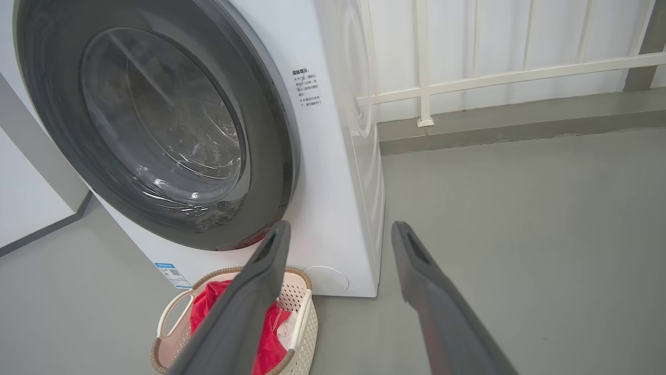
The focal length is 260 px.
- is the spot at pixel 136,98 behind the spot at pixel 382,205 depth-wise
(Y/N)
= N.
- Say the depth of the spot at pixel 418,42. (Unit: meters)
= 1.119
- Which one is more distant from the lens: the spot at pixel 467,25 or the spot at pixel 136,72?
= spot at pixel 467,25
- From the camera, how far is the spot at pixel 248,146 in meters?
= 0.391
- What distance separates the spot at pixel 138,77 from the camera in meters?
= 0.408
